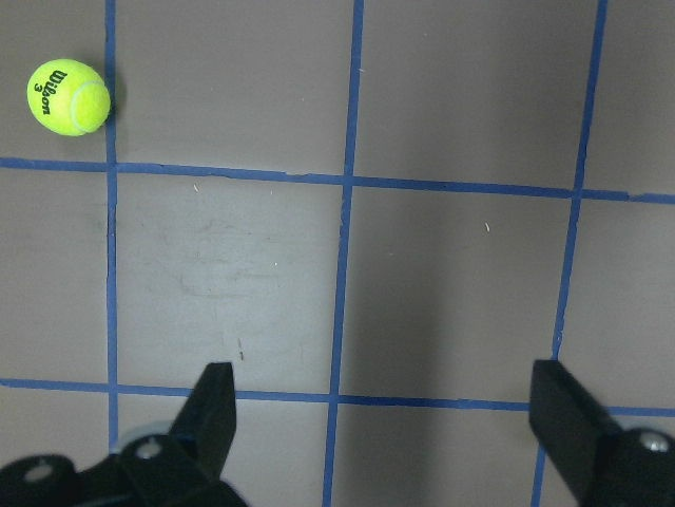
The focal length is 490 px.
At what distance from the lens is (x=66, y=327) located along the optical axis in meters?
0.513

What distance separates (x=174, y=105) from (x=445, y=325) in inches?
14.00

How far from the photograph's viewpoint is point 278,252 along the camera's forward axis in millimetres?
508

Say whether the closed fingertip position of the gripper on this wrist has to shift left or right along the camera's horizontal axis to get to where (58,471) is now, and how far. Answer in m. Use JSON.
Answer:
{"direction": "left", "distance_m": 0.066}

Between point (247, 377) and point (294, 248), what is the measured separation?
14.8 cm

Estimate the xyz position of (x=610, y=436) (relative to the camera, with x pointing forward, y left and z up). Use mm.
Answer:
(106, -57, -40)

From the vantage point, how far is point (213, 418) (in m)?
0.122

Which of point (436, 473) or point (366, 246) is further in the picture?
point (436, 473)

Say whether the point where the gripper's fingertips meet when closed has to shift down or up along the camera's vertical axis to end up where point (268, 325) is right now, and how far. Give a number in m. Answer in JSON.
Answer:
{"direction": "down", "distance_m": 0.039}

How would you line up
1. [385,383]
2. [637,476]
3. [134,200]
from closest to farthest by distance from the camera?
[637,476]
[134,200]
[385,383]

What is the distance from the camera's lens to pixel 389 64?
48.4 centimetres

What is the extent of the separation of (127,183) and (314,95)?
0.679 ft

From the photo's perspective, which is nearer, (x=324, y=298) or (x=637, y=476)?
(x=637, y=476)

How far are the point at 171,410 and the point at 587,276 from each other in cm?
46.7

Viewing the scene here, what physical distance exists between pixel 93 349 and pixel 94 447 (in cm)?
11.1

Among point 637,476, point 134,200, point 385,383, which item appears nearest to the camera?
point 637,476

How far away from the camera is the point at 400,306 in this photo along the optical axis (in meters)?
0.521

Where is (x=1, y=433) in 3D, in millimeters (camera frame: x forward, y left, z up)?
(529, 372, -196)

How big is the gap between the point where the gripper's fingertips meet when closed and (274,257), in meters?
0.362

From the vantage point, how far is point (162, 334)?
517 mm

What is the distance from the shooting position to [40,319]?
0.511 meters

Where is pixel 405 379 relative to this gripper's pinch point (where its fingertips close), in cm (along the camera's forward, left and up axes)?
(37.4, -5.3, -9.9)

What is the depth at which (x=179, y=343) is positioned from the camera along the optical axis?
0.519m

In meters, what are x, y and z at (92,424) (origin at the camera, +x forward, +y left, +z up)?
(0.530, 0.273, -0.185)

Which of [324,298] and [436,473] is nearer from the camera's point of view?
[324,298]

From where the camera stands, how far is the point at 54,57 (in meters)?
0.473

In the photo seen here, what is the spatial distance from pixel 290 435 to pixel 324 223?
23.5 centimetres
